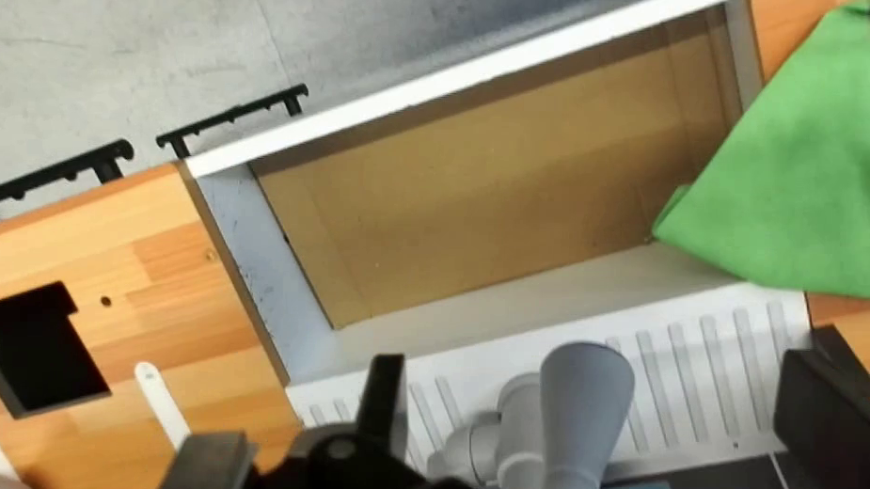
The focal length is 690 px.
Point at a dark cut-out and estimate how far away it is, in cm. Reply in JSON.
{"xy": [31, 351], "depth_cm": 50.2}
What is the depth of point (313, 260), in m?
0.531
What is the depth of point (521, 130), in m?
0.463
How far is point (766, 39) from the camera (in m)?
0.339
